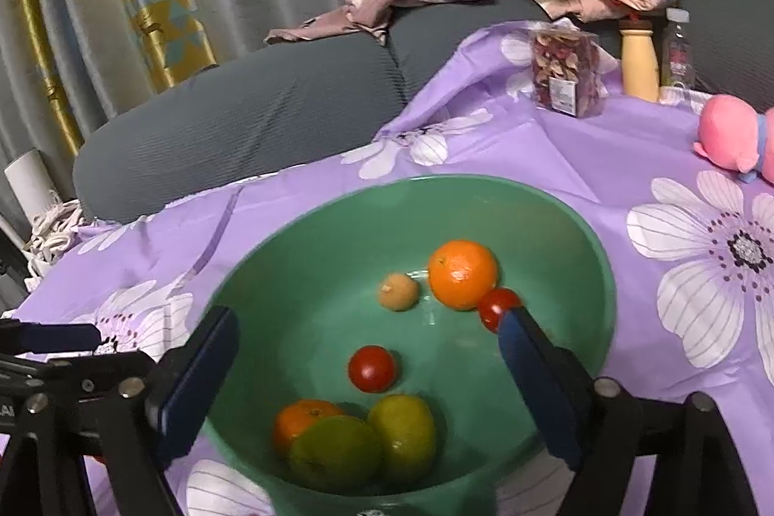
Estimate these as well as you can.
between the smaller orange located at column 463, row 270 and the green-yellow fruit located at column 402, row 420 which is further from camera smaller orange
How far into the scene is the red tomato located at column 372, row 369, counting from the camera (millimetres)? 193
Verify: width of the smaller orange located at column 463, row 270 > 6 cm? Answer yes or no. no
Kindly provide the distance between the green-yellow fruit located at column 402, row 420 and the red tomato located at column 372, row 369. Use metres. 0.047
